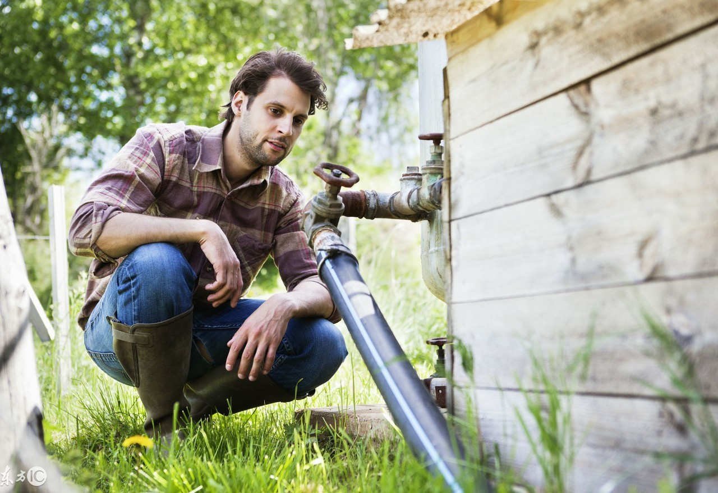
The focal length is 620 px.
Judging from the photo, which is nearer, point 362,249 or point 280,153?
point 280,153

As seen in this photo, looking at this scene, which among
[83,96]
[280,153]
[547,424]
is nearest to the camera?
[547,424]

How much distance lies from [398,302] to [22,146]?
1214 centimetres

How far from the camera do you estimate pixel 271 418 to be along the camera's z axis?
6.82 feet

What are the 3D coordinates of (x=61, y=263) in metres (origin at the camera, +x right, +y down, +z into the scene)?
(-1.86, 0.11, 3.87)

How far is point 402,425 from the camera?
4.10 ft

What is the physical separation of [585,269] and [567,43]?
0.40m

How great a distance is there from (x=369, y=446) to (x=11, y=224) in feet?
3.60

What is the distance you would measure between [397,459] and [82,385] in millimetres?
2117

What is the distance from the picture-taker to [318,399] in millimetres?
2598

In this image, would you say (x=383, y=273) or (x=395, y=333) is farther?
(x=383, y=273)

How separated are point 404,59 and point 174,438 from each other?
45.2 feet

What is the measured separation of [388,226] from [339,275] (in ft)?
19.3

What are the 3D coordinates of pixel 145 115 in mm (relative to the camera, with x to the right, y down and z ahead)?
(-4146, -2538, 12008)

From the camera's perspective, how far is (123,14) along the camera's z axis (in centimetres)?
1258

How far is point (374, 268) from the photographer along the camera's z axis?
5.45 meters

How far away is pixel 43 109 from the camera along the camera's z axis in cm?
1287

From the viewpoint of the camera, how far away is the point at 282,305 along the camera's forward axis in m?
2.00

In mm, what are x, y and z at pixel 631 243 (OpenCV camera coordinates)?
(421, -5, 958)

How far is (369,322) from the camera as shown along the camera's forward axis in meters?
1.42

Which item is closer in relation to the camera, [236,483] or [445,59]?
[236,483]

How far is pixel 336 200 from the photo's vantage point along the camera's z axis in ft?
5.77

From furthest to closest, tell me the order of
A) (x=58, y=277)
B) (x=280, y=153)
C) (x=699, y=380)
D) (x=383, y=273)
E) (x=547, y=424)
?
(x=383, y=273) → (x=58, y=277) → (x=280, y=153) → (x=547, y=424) → (x=699, y=380)
